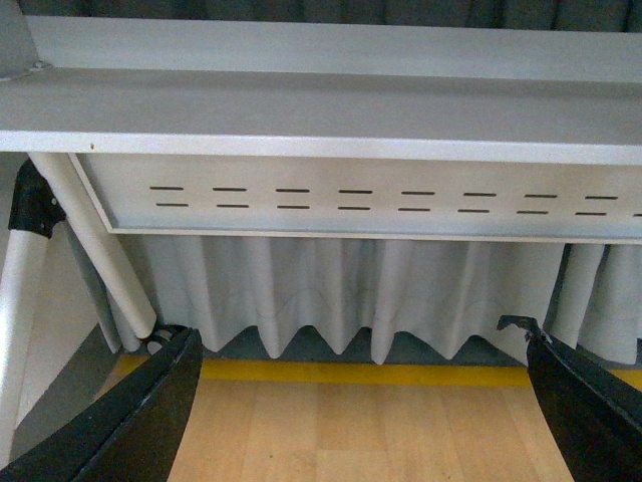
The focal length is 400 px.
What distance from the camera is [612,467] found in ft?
0.240

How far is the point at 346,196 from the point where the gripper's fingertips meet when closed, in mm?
467

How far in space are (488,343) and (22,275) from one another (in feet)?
2.620

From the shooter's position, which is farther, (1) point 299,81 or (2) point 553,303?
(2) point 553,303

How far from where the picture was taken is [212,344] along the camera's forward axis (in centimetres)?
80.0

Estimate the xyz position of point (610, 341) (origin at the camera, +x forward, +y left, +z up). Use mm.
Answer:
(715, -523, -171)

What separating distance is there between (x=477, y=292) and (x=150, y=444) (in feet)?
2.524

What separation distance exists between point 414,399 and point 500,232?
36.0 cm

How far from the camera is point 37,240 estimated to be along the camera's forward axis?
512 millimetres

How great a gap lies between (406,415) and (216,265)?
0.441 metres

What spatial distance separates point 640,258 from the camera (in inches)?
25.86

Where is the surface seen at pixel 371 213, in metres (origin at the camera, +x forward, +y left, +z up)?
(0.577, -0.073, 0.048)

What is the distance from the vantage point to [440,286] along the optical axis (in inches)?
30.17

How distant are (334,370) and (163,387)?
0.764m

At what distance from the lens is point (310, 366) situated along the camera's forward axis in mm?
816

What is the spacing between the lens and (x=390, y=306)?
0.739 meters

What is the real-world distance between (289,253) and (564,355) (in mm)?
653

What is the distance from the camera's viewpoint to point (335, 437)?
27.12 inches

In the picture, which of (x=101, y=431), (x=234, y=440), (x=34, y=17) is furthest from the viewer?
(x=234, y=440)

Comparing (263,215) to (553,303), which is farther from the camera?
(553,303)

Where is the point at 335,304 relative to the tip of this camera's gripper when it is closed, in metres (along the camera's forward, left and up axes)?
(0.658, -0.019, -0.088)

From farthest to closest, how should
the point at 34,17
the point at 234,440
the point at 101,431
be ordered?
the point at 234,440 > the point at 34,17 > the point at 101,431

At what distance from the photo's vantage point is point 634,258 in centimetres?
65.5

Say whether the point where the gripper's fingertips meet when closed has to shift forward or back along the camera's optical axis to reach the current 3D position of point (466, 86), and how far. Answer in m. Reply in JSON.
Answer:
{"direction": "forward", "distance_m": 0.435}

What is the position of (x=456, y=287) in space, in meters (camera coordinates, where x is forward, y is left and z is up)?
(0.727, -0.248, -0.074)

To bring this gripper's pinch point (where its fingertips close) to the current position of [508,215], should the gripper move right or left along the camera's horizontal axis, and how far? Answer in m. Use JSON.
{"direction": "right", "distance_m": 0.261}

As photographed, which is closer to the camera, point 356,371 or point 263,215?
point 263,215
